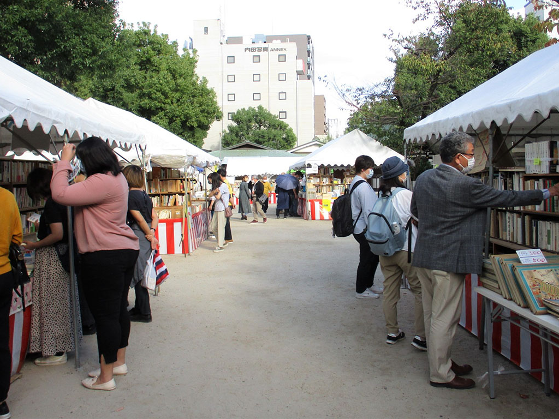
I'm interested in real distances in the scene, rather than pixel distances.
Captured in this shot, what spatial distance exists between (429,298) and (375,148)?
14.7 meters

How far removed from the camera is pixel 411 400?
359 centimetres

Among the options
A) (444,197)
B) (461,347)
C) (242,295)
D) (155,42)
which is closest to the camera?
(444,197)

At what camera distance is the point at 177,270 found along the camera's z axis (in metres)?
8.89

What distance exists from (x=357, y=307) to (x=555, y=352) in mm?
2832

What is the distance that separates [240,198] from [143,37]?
19471 millimetres

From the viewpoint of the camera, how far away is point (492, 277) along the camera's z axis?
3533 mm

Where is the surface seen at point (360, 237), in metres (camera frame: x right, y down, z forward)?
(1.05, 0.36, 6.29)

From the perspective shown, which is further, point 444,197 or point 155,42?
point 155,42

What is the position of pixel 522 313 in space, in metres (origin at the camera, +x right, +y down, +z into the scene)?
(1.54, 0.66, 3.03)

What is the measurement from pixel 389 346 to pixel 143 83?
107ft

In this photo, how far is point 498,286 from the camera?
136 inches

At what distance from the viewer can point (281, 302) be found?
21.6ft

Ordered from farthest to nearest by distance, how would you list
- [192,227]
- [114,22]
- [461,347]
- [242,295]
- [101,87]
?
[101,87] > [114,22] > [192,227] > [242,295] > [461,347]

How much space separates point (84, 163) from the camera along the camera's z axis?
3.55 m

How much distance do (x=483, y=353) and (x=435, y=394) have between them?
105cm

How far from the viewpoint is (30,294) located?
172 inches

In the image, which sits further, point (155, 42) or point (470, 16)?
point (155, 42)

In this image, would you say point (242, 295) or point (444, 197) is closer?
point (444, 197)

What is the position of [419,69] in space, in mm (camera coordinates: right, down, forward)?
(4311, -4309, 14861)

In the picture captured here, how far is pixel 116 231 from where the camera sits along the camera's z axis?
3.60 metres

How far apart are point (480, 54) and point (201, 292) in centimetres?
1266

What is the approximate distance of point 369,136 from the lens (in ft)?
62.0
